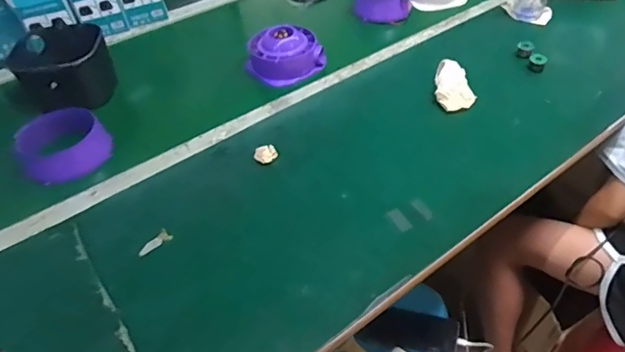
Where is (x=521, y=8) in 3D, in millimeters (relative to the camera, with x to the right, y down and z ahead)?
(468, -375, 1033)

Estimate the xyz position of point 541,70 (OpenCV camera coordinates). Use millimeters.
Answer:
(442, -204, 884)

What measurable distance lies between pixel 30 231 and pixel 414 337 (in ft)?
2.112

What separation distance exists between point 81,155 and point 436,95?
0.586 metres

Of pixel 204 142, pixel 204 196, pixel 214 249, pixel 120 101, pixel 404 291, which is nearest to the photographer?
pixel 404 291

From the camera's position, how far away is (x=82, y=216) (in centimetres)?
75.5

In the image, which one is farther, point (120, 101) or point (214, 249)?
point (120, 101)

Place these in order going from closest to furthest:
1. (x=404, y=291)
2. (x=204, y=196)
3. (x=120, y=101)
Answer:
(x=404, y=291) → (x=204, y=196) → (x=120, y=101)

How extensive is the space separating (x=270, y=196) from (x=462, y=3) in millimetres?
713

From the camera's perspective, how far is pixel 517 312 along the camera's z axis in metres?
1.099

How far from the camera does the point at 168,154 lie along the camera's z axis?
83.0 cm

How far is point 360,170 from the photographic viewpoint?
740mm

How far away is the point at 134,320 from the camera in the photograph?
61.6 cm

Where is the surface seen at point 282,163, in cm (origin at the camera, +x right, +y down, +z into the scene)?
(-4.4, -1.9, 78.0)

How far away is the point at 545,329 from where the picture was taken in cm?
100.2

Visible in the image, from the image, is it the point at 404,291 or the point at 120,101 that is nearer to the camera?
the point at 404,291

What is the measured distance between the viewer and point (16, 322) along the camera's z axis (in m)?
0.626

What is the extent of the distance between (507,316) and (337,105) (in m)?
0.679

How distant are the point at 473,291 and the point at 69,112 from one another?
0.894 metres

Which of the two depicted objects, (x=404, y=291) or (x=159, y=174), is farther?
(x=159, y=174)

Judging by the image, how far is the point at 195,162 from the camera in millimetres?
808

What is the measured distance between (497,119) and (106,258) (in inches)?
24.86

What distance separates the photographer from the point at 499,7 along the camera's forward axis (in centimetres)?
106.0
